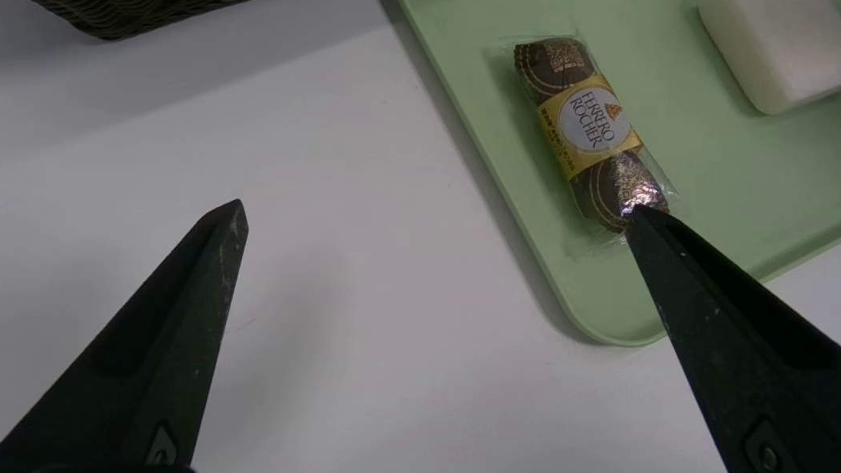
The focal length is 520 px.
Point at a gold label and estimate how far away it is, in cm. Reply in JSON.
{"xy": [585, 123], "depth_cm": 26.0}
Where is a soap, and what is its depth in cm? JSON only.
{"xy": [784, 39], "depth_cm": 28.9}
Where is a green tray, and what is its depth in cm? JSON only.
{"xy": [791, 178], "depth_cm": 29.6}
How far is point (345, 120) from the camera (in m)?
0.287
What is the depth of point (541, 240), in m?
0.274
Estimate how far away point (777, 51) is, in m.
0.287
